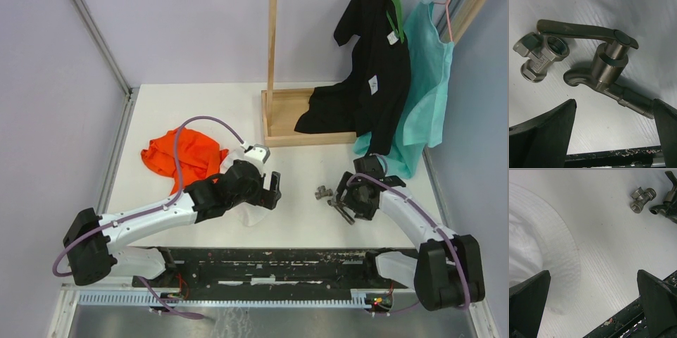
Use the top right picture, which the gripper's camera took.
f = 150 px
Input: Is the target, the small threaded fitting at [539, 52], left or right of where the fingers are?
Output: Left
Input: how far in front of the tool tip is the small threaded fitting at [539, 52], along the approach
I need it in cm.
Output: 3.3 centimeters
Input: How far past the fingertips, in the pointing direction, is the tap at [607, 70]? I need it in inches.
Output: 0.4 inches
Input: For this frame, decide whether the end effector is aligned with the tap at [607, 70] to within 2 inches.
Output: Yes
